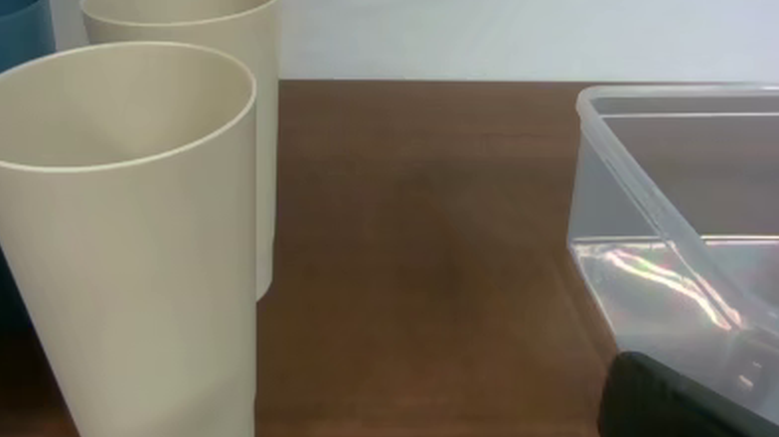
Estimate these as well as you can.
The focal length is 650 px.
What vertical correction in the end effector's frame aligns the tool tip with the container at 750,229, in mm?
Shift 138 millimeters down.
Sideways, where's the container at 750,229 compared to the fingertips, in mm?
From here, 276 millimeters to the right.
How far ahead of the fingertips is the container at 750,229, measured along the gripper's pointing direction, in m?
Estimated 0.265 meters.
